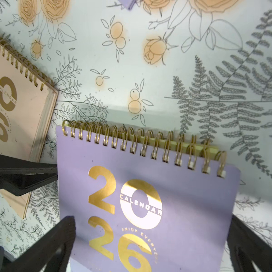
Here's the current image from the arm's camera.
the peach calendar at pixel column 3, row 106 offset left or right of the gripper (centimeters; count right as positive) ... -18
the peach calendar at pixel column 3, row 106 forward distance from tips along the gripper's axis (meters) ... 0.12
